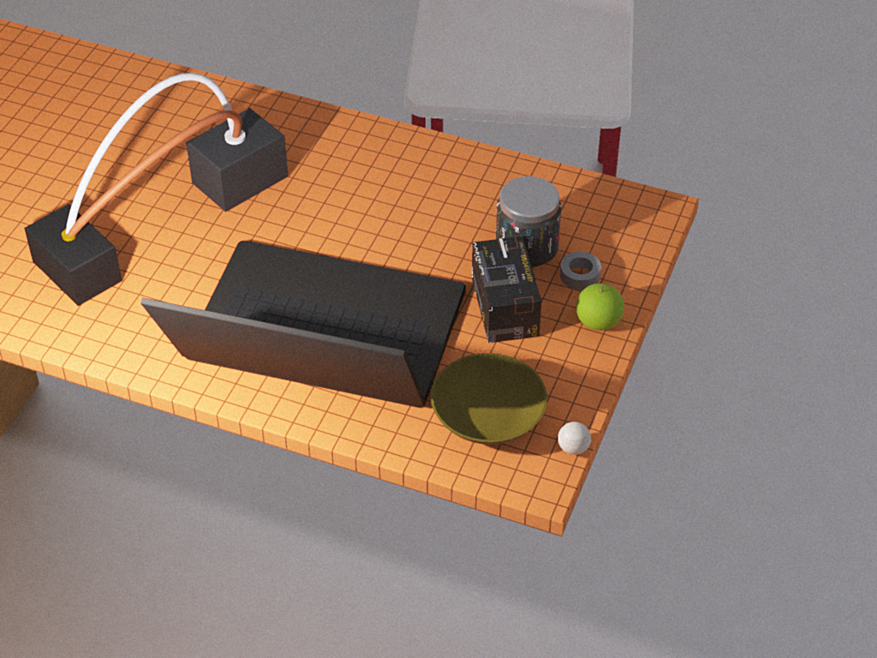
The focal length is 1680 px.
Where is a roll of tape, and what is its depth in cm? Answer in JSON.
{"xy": [583, 262], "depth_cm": 226.2}
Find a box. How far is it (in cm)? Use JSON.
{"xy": [505, 290], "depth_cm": 214.6}
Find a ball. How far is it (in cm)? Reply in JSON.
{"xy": [574, 438], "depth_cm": 202.5}
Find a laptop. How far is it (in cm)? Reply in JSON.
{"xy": [323, 308], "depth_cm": 220.0}
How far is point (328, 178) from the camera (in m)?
2.389
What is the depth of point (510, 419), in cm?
208.6
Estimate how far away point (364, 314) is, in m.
2.193
